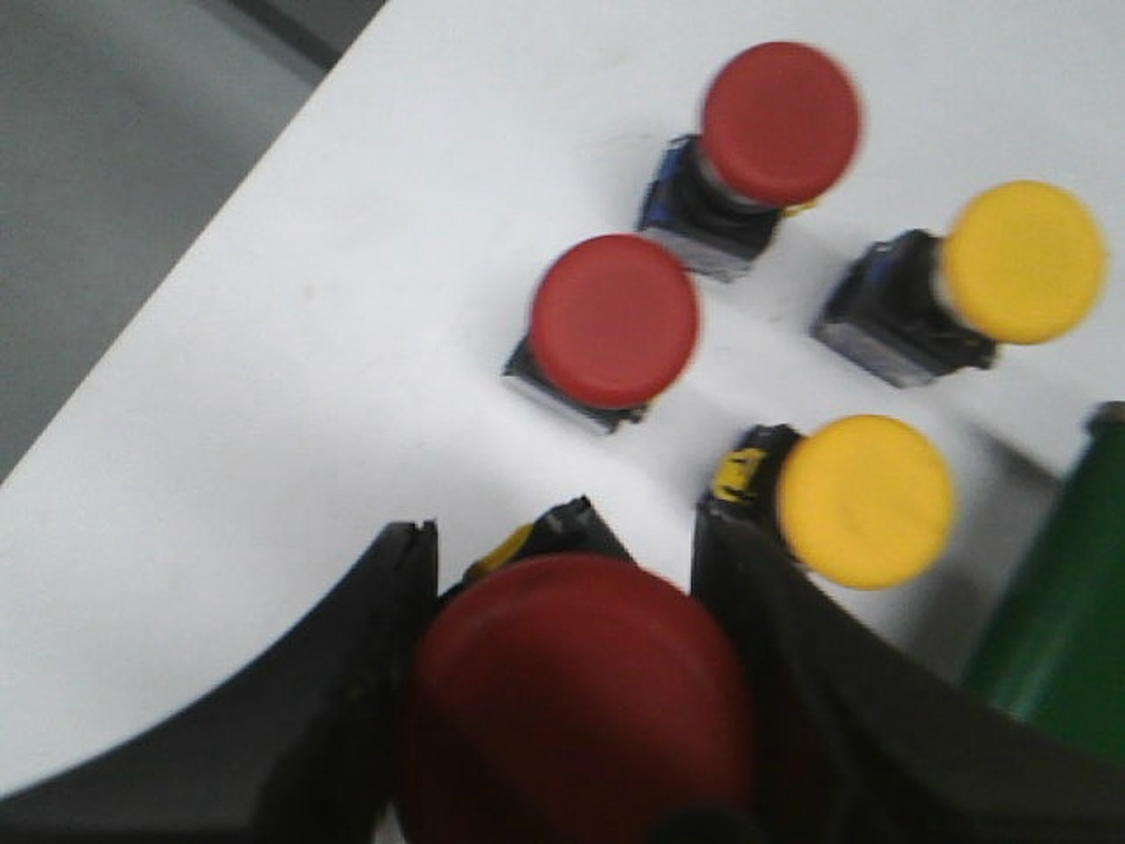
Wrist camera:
1. Set the gripper width for the yellow button at (865,487): how wide is it, in m? Return JSON.
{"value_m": 0.04}
2. Depth reading at the yellow button at (865,487), in m? Return JSON.
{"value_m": 0.19}
